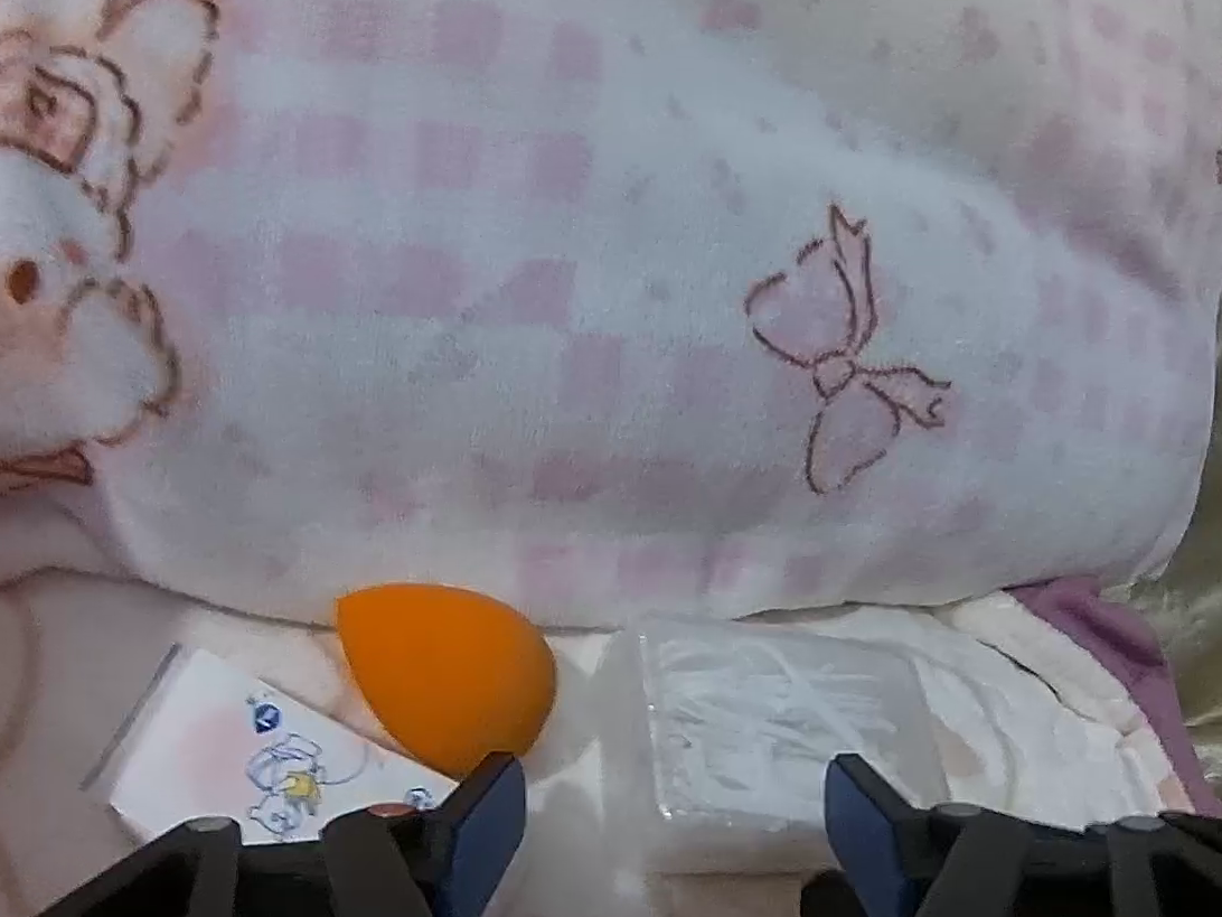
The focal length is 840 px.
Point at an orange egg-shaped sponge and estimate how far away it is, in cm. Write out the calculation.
Position in the image: (456, 675)
Edges: (366, 700), (541, 634)
Size in the image = √((541 - 366)² + (700 - 634)²) = 187 px
Physical size ≈ 4.2 cm
Depth = focal length × physical size / size in the image = 840 × 4.2 / 187 = 18.9 cm
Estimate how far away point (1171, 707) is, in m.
0.325
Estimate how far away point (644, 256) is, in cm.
19.0
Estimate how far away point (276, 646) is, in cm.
18.8
